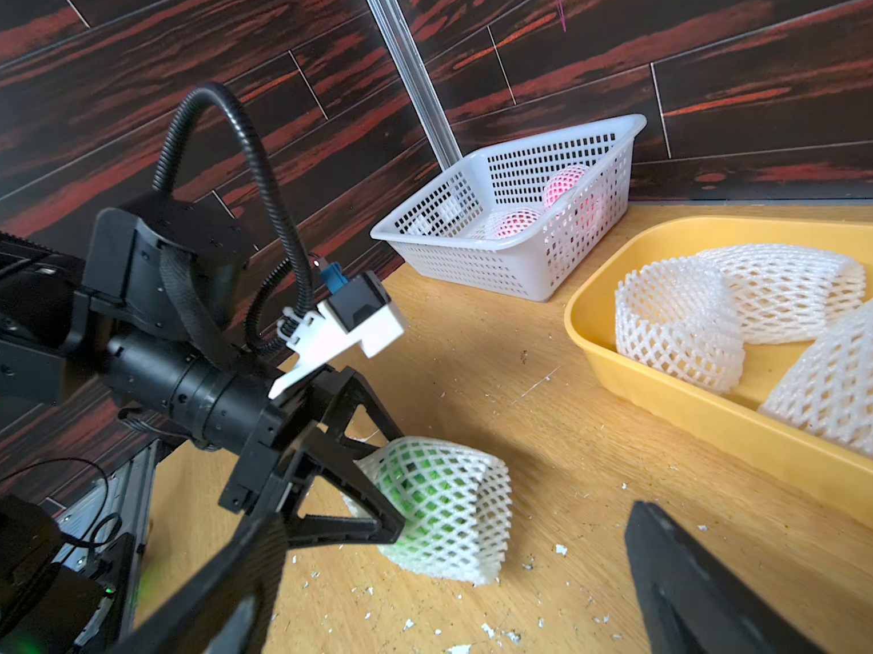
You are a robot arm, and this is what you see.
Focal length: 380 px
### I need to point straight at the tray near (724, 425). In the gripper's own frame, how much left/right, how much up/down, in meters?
It's 0.152 m right and 0.062 m down in the gripper's frame.

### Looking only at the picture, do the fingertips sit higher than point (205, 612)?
Yes.

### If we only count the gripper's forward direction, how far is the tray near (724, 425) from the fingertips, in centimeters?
It's 10.3 cm.

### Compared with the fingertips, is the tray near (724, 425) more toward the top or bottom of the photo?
The tray near (724, 425) is nearer the top of the photo than the fingertips.

